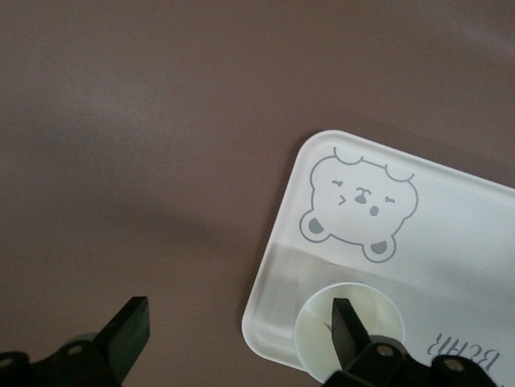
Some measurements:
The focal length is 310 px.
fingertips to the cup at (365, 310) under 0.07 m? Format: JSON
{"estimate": false}
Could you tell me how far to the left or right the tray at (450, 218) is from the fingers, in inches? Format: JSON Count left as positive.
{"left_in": -7.4}
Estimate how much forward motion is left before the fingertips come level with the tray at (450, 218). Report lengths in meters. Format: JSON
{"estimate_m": 0.129}
